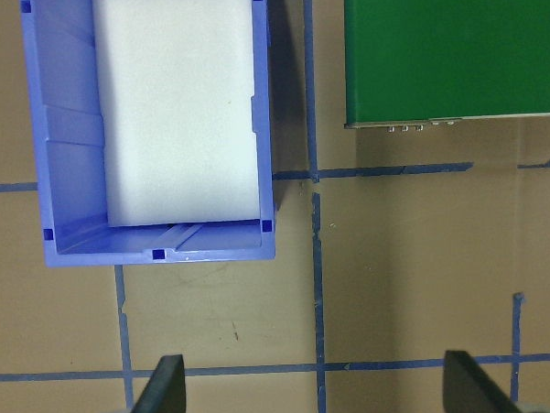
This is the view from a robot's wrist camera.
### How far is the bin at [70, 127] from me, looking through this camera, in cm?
39.8 cm

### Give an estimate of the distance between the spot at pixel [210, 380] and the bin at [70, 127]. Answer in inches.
13.3 in

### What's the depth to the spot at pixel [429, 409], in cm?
52.4 cm

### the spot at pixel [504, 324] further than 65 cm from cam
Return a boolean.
false

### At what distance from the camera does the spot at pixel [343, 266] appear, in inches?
19.9 in

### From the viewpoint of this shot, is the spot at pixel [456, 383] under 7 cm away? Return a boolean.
false

